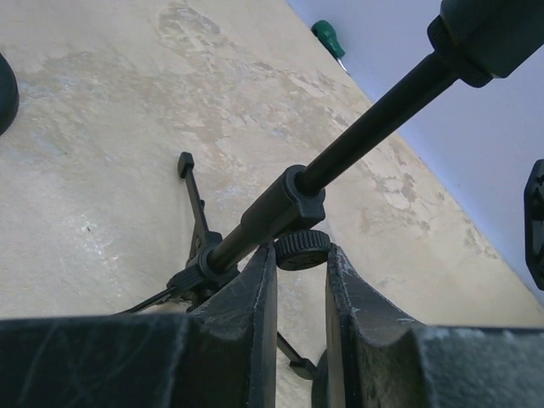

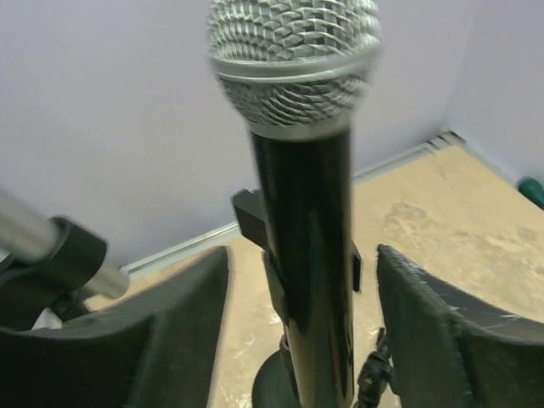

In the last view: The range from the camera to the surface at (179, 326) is 9 centimetres.
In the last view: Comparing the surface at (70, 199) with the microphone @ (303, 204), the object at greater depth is the surface at (70, 199).
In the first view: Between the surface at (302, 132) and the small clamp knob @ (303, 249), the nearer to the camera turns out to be the small clamp knob @ (303, 249).
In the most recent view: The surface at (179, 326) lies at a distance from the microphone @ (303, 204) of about 5 centimetres.
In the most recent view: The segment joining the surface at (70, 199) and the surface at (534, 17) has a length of 69 centimetres.
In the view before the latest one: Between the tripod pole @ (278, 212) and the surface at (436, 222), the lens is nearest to the tripod pole @ (278, 212).
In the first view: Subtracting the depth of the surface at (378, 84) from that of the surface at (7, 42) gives -26 centimetres.
